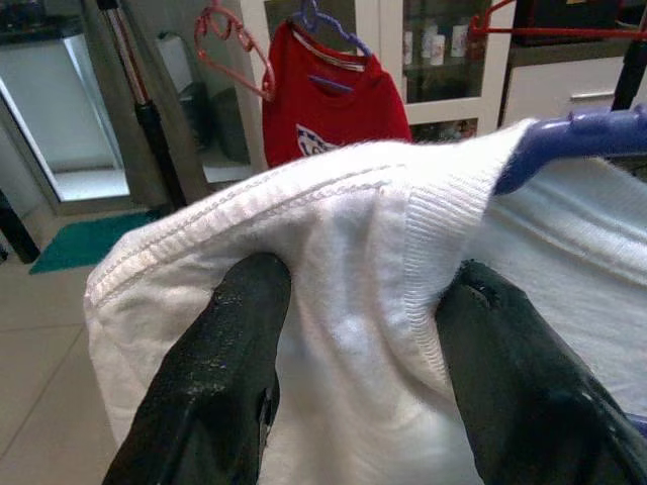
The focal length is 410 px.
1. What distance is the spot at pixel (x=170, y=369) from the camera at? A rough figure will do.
6 cm
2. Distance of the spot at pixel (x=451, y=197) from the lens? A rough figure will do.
8 cm
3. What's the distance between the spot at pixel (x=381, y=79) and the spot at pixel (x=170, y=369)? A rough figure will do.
53 cm
